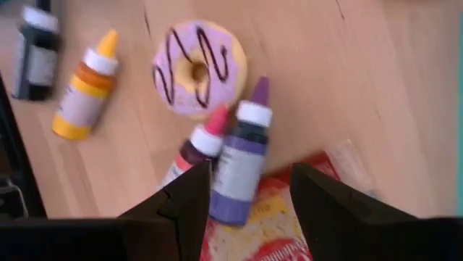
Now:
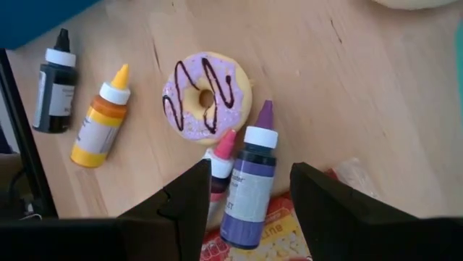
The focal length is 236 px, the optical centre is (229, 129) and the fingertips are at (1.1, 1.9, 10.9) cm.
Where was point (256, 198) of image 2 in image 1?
[246, 177]
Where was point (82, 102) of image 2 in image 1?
[66, 71]
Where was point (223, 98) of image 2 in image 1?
[218, 72]
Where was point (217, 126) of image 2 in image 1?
[209, 101]
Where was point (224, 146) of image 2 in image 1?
[216, 121]
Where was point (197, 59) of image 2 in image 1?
[191, 29]
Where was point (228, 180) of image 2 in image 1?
[218, 157]
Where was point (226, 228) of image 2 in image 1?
[215, 206]
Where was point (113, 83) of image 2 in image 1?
[100, 50]
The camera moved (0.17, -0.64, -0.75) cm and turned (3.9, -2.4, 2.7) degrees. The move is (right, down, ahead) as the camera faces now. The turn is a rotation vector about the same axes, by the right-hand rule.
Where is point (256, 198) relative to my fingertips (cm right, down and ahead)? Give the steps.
Match in image 1: (246, 177)
Lens distortion: small
Without the rotation = (246, 177) rotated by (-3.9, 2.4, -2.7) degrees = (259, 193)
Shift in y = 193 - 198 = -5 px, too small to triangulate
Depth ≈ 18.4 cm
Right of the camera = (x - centre x) * depth / focal length = (256 - 229) * 18.4 / 236 = 2.1 cm
Down from the camera = (y - centre y) * depth / focal length = (198 - 129) * 18.4 / 236 = 5.4 cm
From the fingertips = (right, down, depth) - fingertips = (2.1, 5.4, 18.4) - (1.1, 1.9, 10.9) = (1.0, 3.5, 7.5) cm
If I closed now, would that point be between the fingertips? no
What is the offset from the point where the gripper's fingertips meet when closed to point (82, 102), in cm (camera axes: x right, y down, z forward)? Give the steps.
Match in image 1: (66, 71)
Lens distortion: small
Without the rotation = (66, 71) rotated by (-3.9, 2.4, -2.7) degrees = (80, 96)
Shift in y = 96 - 102 = -6 px, too small to triangulate
Depth ≈ 28.9 cm
Right of the camera ≈ -18.2 cm
Down from the camera ≈ -3.3 cm
From the fingertips = (right, down, depth) - fingertips = (-18.2, -3.3, 28.9) - (1.1, 1.9, 10.9) = (-19.3, -5.2, 18.0) cm
If I closed now, would that point be between the fingertips? no
